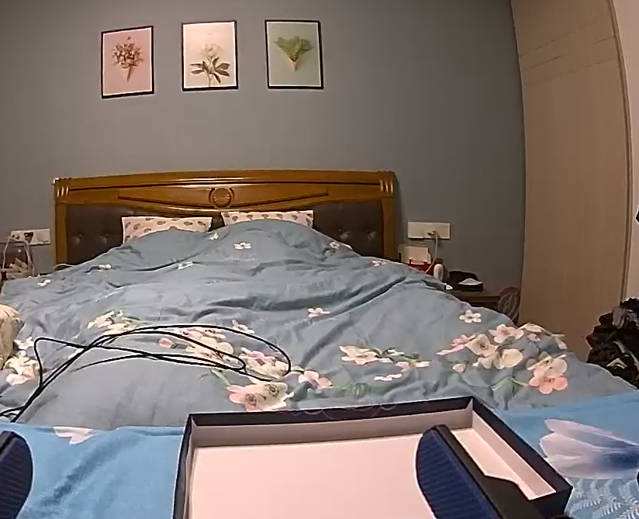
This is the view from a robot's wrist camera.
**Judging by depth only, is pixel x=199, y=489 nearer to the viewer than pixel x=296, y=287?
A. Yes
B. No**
A

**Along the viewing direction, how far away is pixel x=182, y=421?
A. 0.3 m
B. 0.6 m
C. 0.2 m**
B

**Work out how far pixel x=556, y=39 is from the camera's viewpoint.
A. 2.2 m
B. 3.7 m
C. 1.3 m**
A

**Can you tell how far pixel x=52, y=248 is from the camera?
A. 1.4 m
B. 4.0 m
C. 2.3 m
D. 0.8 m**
C

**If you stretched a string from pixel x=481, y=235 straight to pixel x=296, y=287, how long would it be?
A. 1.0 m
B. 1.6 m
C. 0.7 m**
B

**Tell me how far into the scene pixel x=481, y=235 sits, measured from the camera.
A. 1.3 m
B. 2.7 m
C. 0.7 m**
B

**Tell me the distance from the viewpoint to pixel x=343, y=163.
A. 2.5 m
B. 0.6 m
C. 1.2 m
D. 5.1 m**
A

